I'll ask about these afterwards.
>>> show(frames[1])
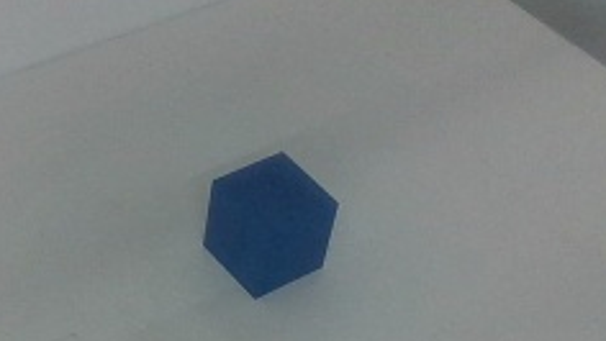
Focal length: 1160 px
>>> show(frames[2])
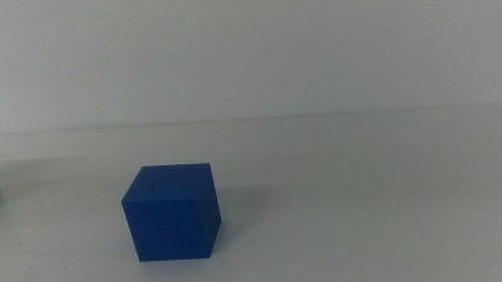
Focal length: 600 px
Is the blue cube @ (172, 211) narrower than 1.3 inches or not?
Nope
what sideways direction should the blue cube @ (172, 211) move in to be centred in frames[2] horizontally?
right
